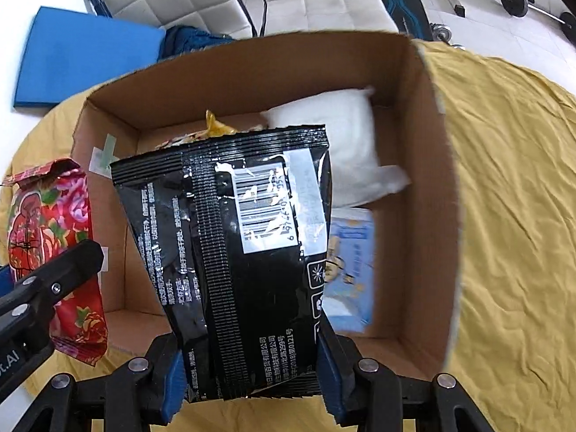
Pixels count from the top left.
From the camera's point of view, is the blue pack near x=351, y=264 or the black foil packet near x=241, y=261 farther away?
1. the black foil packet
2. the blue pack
2
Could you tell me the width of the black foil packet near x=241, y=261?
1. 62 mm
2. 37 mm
1
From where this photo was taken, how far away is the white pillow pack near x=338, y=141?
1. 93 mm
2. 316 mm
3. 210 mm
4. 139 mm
3
